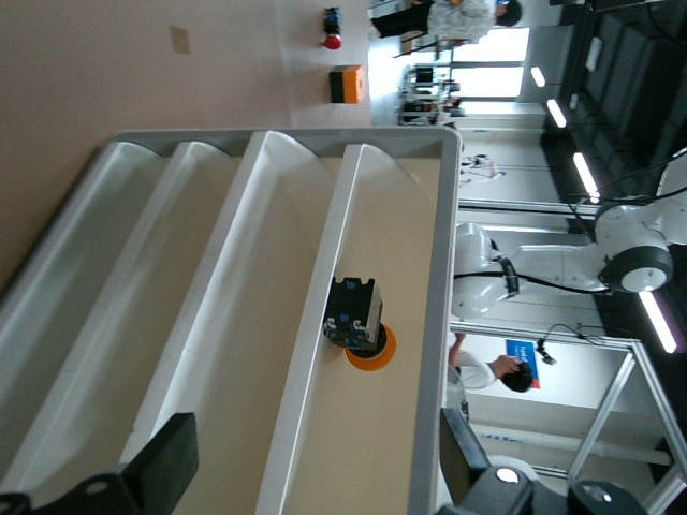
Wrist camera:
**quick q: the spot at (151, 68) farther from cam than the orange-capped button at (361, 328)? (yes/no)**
Yes

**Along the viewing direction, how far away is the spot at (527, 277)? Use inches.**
29.4 inches

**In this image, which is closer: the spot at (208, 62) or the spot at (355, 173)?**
The spot at (355, 173)

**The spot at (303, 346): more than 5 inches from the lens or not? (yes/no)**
Yes

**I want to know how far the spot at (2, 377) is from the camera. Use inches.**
10.0 inches

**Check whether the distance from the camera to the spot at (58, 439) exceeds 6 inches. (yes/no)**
Yes

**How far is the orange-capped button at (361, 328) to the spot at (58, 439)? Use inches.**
6.9 inches

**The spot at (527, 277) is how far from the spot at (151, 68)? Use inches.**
25.9 inches

